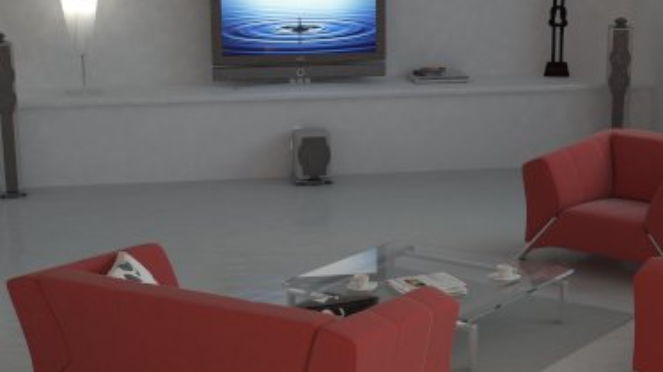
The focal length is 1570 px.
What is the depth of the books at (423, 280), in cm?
818.7
